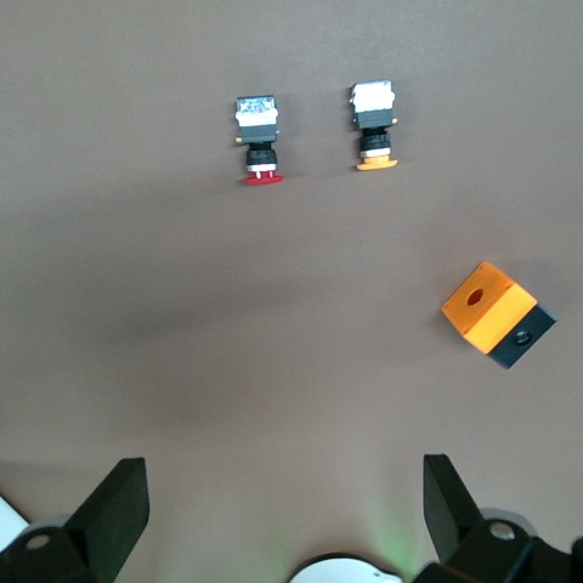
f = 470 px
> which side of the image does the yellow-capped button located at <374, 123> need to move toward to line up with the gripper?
left
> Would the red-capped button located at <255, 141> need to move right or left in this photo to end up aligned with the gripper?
right
